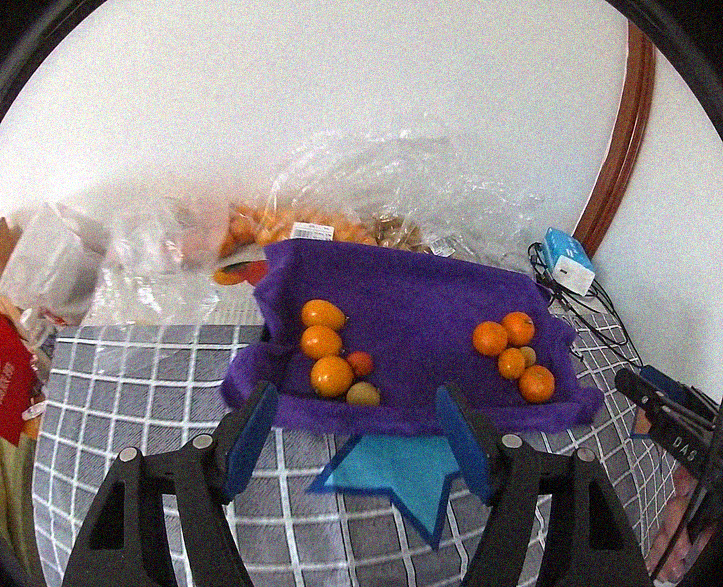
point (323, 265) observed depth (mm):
319
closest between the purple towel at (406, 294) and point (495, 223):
purple towel at (406, 294)
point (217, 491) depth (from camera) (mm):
54
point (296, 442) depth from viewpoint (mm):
199
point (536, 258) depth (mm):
440
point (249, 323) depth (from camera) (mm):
269
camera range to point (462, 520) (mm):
163
